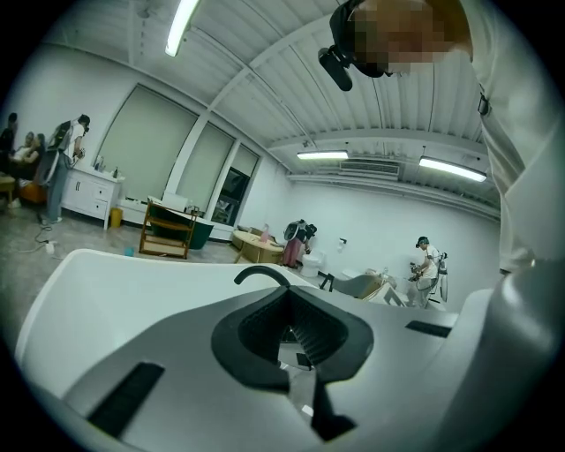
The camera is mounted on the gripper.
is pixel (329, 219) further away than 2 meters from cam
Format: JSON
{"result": true}
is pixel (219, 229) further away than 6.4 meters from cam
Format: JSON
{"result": false}
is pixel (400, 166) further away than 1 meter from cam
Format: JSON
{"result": true}
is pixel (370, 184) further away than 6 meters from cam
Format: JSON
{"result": false}
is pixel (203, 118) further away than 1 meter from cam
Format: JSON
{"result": true}
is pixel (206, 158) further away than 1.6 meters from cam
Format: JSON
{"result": true}
